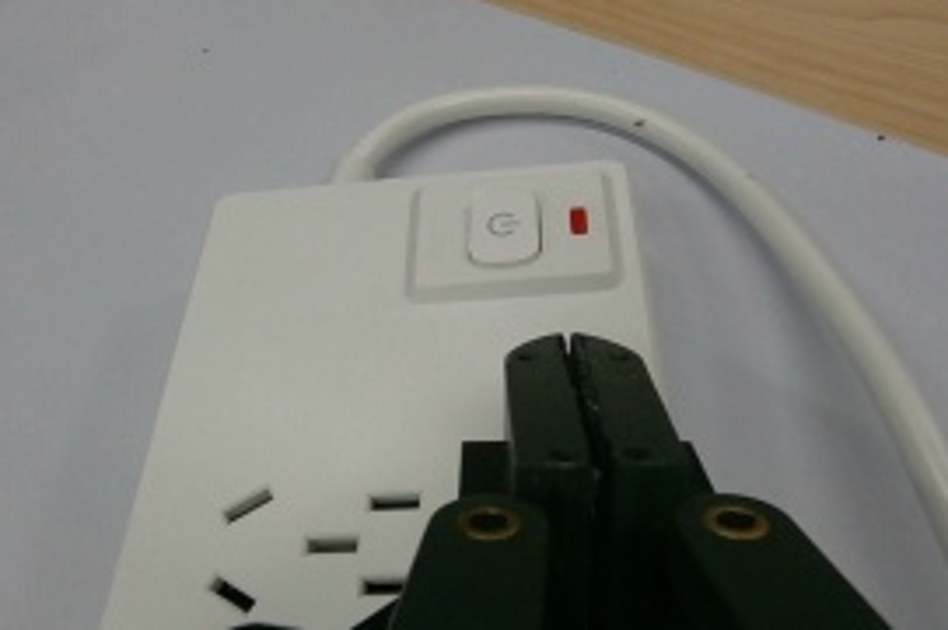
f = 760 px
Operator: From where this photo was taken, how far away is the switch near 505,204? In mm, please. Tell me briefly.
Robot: Roughly 142 millimetres.
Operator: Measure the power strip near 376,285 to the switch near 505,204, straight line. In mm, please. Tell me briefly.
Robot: About 28 millimetres, straight-line.
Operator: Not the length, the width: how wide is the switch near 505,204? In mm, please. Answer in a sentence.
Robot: That'd be about 13 millimetres.
